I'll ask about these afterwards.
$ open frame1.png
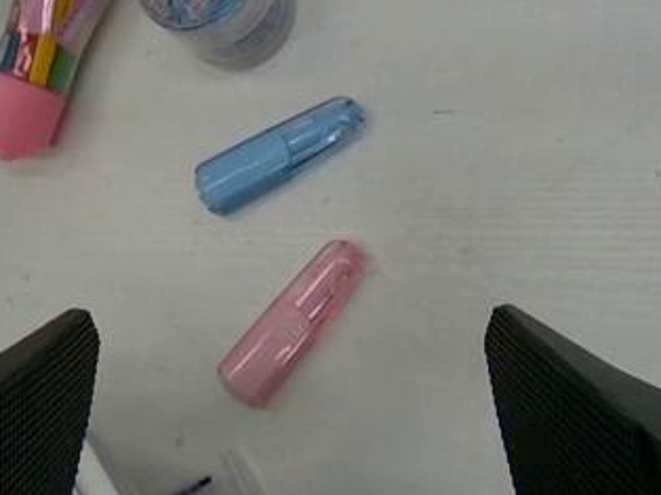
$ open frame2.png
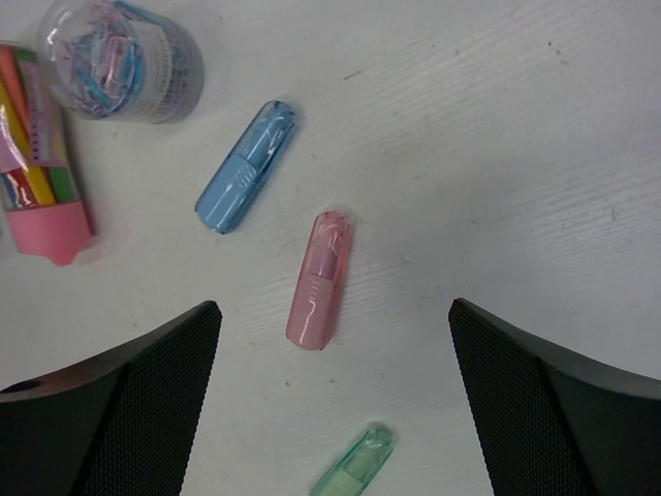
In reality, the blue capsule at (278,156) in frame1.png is 2.3 cm wide.
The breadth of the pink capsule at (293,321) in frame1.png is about 2.5 cm.
